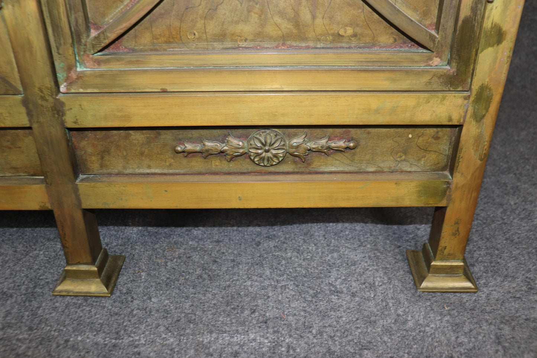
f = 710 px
**Question:** Tell me the distance between the camera and the bronze cabinet leg near column 85, row 257. Answer in inches.
**Answer:** 36.8 in

**Question:** What's the distance between the bronze sideboard base near column 90, row 277 and the leaf scroll ornament near column 265, row 147 in inches?
**Answer:** 11.7 in

**Question:** How far is the pyramidal foot block near column 439, row 273 from where the picture was taken in inches?
**Answer:** 37.5 in

**Question:** How far would I have to move to get from the pyramidal foot block near column 439, row 273 to the bronze cabinet leg near column 85, row 257 in a straight line in inches?
**Answer:** 18.4 in

**Question:** farther from camera: point column 135, row 277 or point column 392, row 75?
**Answer:** Point column 135, row 277

**Question:** Please report the distance between the lens and the bronze sideboard base near column 90, row 277. Answer in inches.
**Answer:** 37.4 in

**Question:** Which of point column 379, row 289 and point column 138, row 11 is at the front, depth-wise?
**Answer:** Point column 138, row 11

